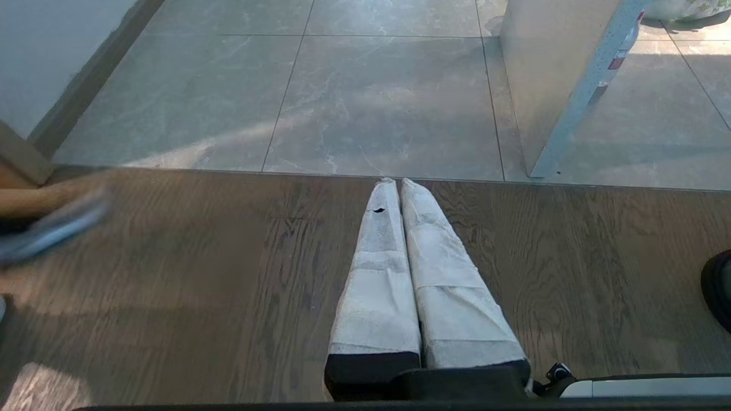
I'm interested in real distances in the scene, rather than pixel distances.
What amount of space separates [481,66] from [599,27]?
58.2cm

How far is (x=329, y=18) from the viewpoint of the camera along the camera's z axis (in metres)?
1.348

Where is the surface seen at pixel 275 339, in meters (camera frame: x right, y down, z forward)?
(-0.172, 0.247, 0.724)

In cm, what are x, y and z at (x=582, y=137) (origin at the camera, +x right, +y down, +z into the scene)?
(58.2, -20.2, 98.3)

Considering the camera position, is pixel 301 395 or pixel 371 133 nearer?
pixel 301 395

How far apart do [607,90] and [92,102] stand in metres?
1.544

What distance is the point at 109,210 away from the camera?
35.69 inches

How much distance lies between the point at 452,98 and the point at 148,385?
1.009 metres

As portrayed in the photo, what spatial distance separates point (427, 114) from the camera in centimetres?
105.5

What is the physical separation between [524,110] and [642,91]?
0.421 metres

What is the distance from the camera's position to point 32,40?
0.958 metres

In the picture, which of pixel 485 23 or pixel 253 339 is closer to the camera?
pixel 253 339

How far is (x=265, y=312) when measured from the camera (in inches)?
29.69

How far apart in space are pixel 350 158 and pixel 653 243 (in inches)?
28.30

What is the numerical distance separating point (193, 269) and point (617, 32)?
0.908 meters

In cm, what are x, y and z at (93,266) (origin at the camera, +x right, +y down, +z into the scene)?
(-59.9, 11.8, 82.4)

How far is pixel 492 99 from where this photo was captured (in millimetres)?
1081

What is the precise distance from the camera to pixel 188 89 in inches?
45.33

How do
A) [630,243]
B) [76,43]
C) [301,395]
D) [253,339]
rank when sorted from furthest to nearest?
[76,43]
[630,243]
[253,339]
[301,395]

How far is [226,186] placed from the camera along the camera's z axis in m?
0.934

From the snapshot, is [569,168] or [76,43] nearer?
[569,168]

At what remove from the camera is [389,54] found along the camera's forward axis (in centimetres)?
121.7

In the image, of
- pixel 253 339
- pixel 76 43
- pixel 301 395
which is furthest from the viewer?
pixel 76 43
